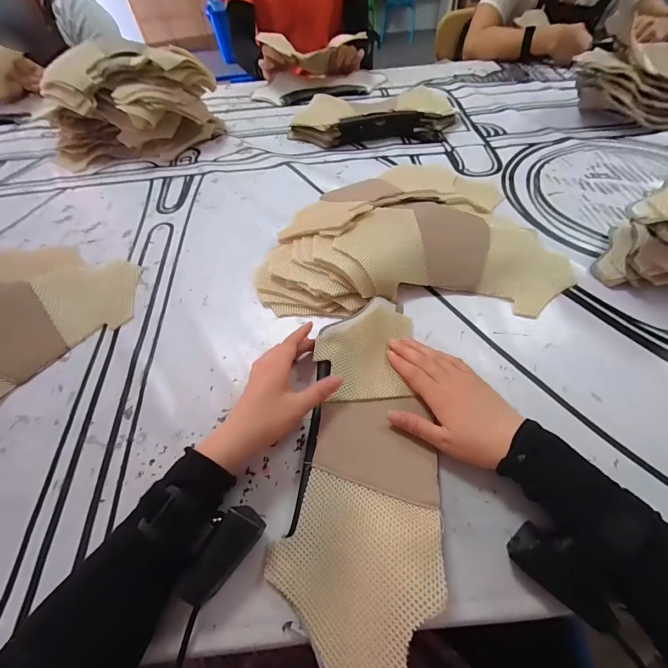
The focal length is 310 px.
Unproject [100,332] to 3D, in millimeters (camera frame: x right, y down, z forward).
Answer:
(-310, -3, 416)

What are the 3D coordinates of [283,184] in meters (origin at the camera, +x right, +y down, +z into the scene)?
(-0.095, -0.279, 0.584)

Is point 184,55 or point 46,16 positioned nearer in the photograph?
point 184,55

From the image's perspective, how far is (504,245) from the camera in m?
0.44

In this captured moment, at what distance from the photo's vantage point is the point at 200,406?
1.165 feet

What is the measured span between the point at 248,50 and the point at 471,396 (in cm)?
125.5

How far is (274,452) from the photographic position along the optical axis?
325mm

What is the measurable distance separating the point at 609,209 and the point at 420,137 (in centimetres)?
36.9

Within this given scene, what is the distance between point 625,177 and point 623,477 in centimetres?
53.5

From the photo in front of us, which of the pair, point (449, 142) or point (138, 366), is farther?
point (449, 142)

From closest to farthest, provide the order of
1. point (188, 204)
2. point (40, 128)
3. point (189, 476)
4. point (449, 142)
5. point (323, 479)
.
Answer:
point (189, 476), point (323, 479), point (188, 204), point (449, 142), point (40, 128)

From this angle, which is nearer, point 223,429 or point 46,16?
point 223,429

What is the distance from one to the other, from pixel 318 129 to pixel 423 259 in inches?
16.27

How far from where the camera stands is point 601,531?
23.2 centimetres

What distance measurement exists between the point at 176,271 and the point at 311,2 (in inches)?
40.01

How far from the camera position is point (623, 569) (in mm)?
228

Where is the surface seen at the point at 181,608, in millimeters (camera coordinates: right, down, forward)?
(-121, 218, 249)

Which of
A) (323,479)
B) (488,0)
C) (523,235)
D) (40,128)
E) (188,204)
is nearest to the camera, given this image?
(323,479)

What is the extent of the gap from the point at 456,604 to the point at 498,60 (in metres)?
1.19

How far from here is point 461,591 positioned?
0.843 feet

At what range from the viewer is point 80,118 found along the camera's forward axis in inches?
25.55

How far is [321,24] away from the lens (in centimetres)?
97.4

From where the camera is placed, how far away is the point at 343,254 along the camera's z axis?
1.349ft
